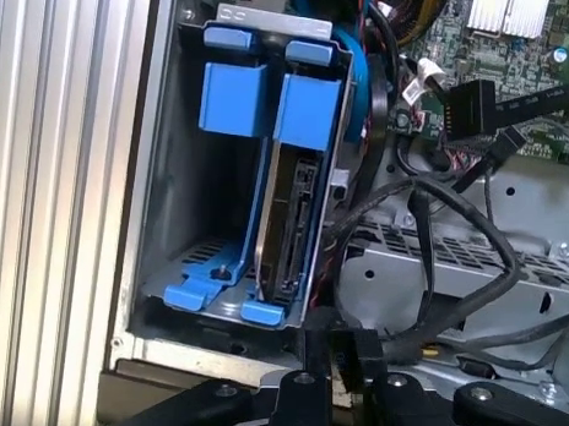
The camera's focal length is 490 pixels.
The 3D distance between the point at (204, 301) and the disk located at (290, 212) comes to 5.0 centimeters.
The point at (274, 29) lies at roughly 17.9 centimeters from the camera.
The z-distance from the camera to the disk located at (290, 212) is 19.5 centimeters.
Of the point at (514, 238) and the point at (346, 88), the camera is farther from the point at (514, 238).
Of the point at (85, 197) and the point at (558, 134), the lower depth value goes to the point at (558, 134).
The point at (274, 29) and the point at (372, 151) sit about 6.8 centimeters from each other.
